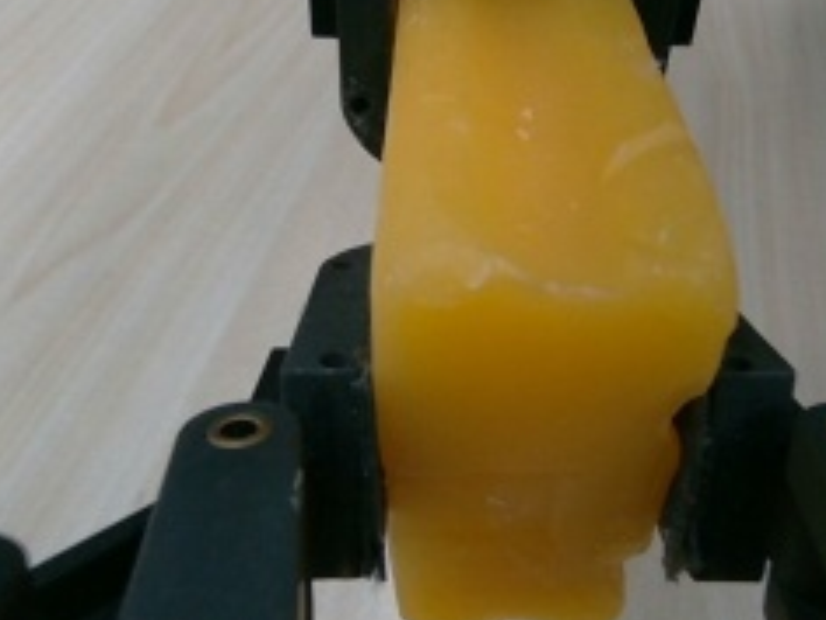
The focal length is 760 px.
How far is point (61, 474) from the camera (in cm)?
19.6
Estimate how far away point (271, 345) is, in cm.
22.2
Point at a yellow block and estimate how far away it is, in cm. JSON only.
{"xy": [540, 288], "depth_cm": 6.5}
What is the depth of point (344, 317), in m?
0.086
